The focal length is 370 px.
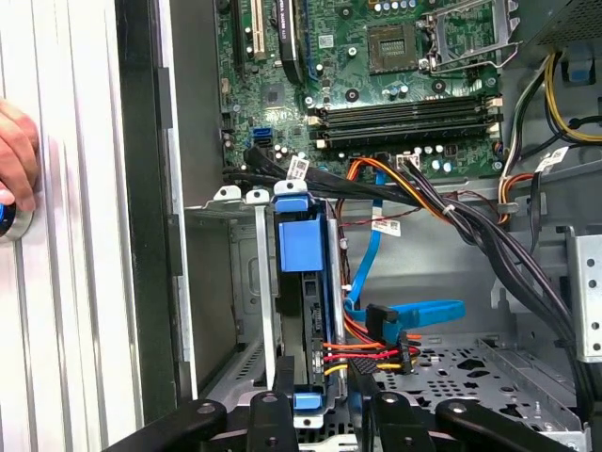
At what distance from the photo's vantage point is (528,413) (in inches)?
8.35

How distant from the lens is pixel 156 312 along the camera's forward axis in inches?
7.38

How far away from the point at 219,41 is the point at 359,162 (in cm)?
17.8

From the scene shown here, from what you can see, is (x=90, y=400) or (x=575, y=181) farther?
(x=90, y=400)

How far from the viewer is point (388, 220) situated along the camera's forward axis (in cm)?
28.8

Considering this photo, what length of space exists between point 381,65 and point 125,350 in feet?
1.21

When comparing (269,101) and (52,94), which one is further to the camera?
(52,94)

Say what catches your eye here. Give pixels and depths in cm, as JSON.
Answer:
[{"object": "disk", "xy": [303, 282], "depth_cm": 20.0}]

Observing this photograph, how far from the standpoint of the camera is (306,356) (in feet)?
0.66

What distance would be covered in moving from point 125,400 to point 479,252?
376mm

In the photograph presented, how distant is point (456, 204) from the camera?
0.900 feet

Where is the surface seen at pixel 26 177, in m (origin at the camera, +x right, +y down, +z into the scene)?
(-0.269, -0.052, 0.365)

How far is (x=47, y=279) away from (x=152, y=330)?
10.83 inches

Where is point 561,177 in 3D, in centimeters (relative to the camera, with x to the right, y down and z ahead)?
(16.6, -3.3, 23.3)

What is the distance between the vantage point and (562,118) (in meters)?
0.32

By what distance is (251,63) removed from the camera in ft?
1.12

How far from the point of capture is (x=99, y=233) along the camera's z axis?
1.247ft

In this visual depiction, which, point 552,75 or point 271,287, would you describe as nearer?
point 271,287
